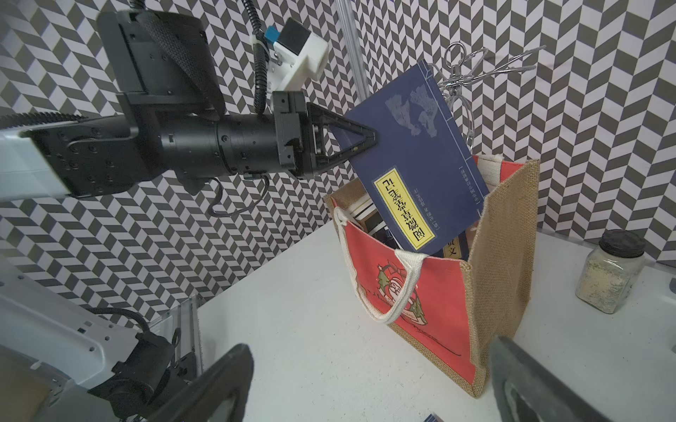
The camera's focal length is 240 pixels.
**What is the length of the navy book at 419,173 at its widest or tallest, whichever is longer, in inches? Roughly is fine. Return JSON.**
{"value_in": 7}

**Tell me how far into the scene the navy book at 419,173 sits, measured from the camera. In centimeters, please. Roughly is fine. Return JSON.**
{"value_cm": 29}

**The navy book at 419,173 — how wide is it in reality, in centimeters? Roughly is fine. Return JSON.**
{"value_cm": 13}

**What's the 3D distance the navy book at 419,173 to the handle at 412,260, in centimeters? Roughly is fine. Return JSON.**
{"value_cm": 11}

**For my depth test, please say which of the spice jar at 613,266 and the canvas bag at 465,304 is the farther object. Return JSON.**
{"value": "spice jar"}

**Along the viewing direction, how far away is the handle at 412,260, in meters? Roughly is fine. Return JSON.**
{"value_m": 0.23}

